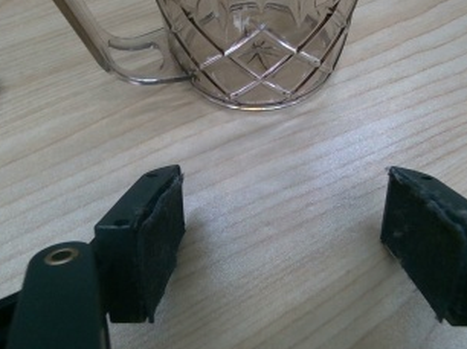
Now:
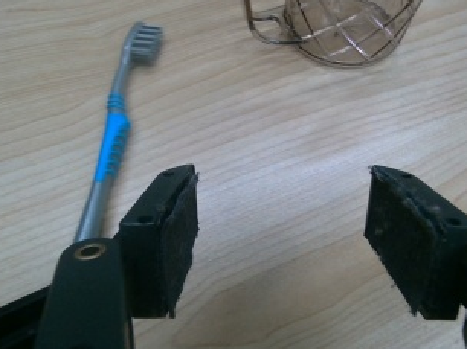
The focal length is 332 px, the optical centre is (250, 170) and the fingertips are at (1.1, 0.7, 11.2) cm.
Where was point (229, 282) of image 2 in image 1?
out of view
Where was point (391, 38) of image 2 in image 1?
[317, 64]
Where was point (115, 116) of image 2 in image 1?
out of view
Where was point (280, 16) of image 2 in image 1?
[160, 42]
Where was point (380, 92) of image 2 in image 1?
[312, 144]
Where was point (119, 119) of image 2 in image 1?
out of view
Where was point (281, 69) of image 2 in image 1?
[166, 119]
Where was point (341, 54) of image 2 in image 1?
[246, 92]
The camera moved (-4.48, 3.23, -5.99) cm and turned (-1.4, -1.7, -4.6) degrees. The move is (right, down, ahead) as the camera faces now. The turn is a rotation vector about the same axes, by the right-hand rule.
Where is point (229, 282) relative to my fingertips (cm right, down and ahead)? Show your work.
In image 1: out of view, so can't triangulate
Estimated depth ~ 13.2 cm
Right of the camera = (x - centre x) * depth / focal length = (229 - 250) * 13.2 / 332 = -0.8 cm
Down from the camera = (y - centre y) * depth / focal length = (282 - 170) * 13.2 / 332 = 4.5 cm
Offset = (right, down, depth) - fingertips = (-0.8, 4.5, 13.2) - (1.1, 0.7, 11.2) = (-1.9, 3.8, 2.0) cm
If I closed now, would that point be between the fingertips? no
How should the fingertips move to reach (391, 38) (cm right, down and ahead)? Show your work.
In image 1: (317, 64)
Lens distortion: small
With the camera's turn undone = (317, 64) rotated by (1.4, 1.7, 4.6) degrees = (337, 60)
Disparity in x = 337 - 391 = -54 px
Pixels from centre = 337 - 250 = 87 px
Depth = (focal length * move right - pixels from centre * move ahead) / disparity = (332 * (-4.48) - 87 * (-5.99)) / (-54) = (-1487.36 - (-521.13)) / (-54) = -966.23 / (-54) = 17.9 cm
Right of the camera = (x - centre x) * depth / focal length = (391 - 250) * 17.9 / 332 = 7.6 cm
Down from the camera = (y - centre y) * depth / focal length = (38 - 170) * 17.9 / 332 = -7.1 cm
Offset = (right, down, depth) - fingertips = (7.6, -7.1, 17.9) - (1.1, 0.7, 11.2) = (6.5, -7.8, 6.7) cm
If I closed now, would that point be between the fingertips? no
